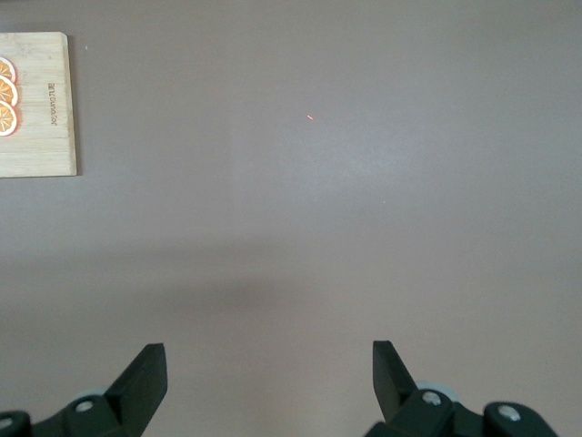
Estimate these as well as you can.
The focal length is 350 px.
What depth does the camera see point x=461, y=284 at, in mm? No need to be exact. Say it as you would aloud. Six hundred twenty-eight millimetres
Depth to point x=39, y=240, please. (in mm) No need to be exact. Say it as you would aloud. Six hundred twenty-seven millimetres
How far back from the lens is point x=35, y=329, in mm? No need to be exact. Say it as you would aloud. Six hundred forty-two millimetres
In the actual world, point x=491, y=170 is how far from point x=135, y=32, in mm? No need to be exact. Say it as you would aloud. Six hundred sixty millimetres
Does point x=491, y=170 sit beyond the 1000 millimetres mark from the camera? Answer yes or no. No
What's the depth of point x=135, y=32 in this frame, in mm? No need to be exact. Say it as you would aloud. Five hundred ninety-six millimetres
